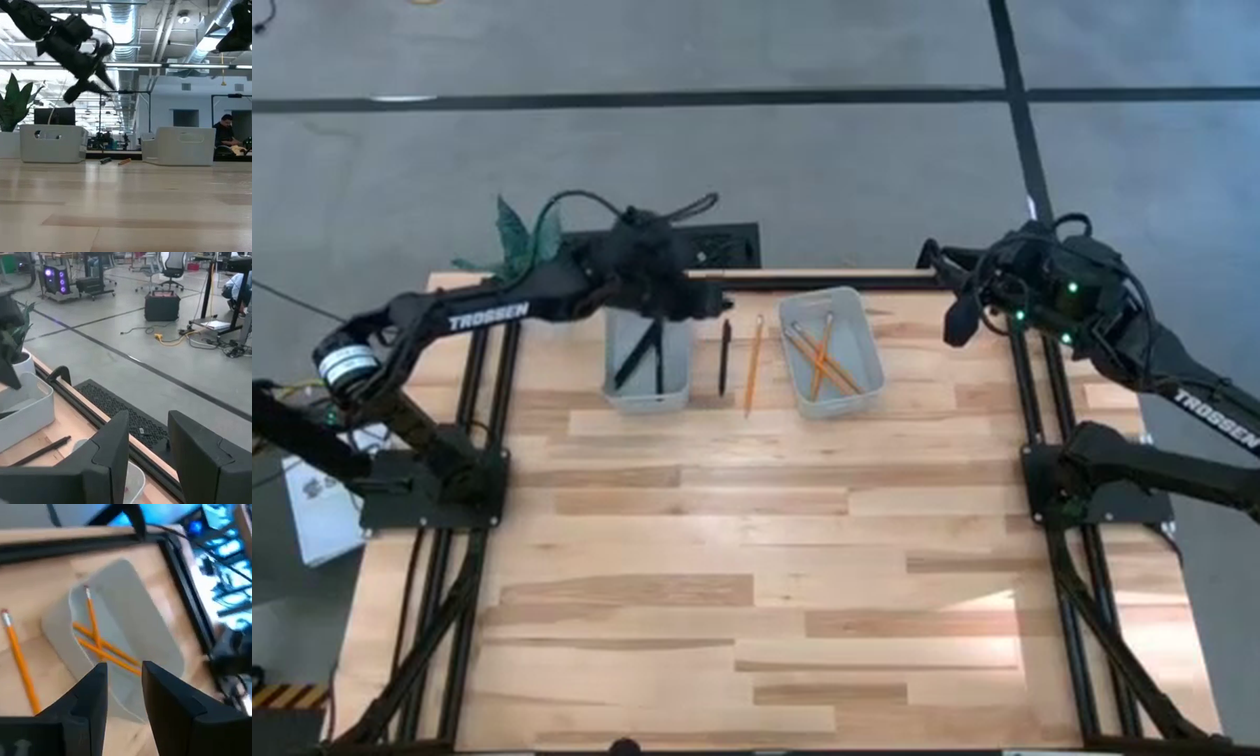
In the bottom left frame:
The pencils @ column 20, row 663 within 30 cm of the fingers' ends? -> Yes
